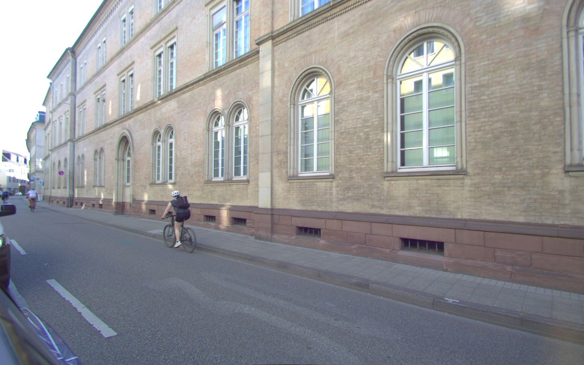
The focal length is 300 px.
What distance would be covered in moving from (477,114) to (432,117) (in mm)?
1024

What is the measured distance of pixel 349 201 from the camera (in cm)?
705

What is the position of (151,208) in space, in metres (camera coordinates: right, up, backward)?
(-6.81, -1.33, -15.25)

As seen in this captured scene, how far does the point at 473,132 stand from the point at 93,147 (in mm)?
25637

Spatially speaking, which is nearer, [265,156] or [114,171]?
[265,156]

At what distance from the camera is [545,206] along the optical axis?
4.65m

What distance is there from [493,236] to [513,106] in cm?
208

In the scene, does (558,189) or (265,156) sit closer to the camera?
(558,189)

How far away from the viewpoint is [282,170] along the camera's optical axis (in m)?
8.61

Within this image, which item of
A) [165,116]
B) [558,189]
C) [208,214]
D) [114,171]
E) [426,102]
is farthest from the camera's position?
[114,171]

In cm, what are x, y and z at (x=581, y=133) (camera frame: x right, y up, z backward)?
(425, 68, -439)

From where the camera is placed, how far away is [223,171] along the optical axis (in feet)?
36.3

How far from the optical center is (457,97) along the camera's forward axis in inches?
227

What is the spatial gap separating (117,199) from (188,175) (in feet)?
30.7

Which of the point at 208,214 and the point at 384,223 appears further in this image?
the point at 208,214

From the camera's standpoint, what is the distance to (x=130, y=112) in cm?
1814

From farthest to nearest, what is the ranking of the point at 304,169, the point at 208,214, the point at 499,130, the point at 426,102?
the point at 208,214 → the point at 304,169 → the point at 426,102 → the point at 499,130

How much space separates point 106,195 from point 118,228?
972 cm

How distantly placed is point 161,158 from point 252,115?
7027mm

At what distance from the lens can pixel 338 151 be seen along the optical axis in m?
7.32

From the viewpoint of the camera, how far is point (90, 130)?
24.2 m

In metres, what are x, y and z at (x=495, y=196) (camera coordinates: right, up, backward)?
(3.50, -0.25, -5.13)

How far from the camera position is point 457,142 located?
5698mm
